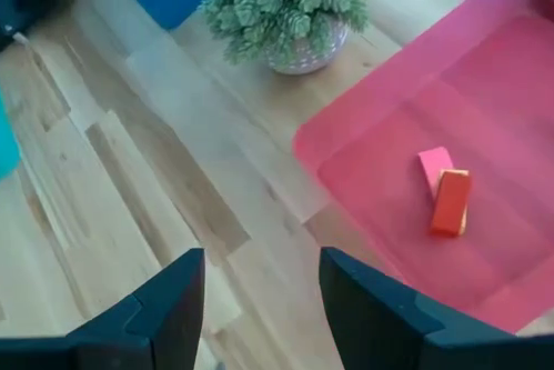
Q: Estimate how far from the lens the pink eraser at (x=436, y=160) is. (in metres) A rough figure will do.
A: roughly 0.30 metres
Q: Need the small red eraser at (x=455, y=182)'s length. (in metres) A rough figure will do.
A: roughly 0.05 metres
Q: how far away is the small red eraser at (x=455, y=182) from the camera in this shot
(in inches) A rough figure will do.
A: roughly 11 inches
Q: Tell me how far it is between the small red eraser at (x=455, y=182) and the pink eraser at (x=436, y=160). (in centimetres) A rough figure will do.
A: roughly 4 centimetres
